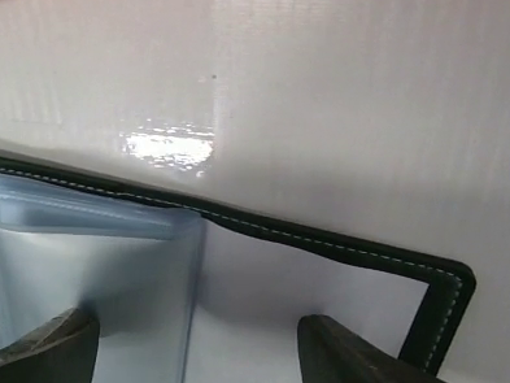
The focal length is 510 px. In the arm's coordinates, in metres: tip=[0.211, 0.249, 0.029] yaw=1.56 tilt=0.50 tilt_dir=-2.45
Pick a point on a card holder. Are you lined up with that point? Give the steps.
Card holder: at (200, 288)
Going straight down, the gripper lands at: (221, 296)
Gap right in the image ≈ -0.007 m
Gap up in the image ≈ 0.001 m
Image right, in the arm's axes = (cos(yaw), sin(yaw)) = (cos(1.56), sin(1.56)) = (0.011, 1.000)
Image up, in the arm's axes = (-sin(yaw), cos(yaw)) = (-1.000, 0.011)
Move = gap right × image right + gap up × image up = -0.007 × (0.011, 1.000) + 0.001 × (-1.000, 0.011) = (-0.001, -0.007) m
New position = tip + move = (0.211, 0.249) + (-0.001, -0.007) = (0.210, 0.242) m
Distance to move = √((-0.001)² + (-0.007)²) = 0.007 m
Lined up (within 0.02 m)? 0.007 < 0.02, so yes
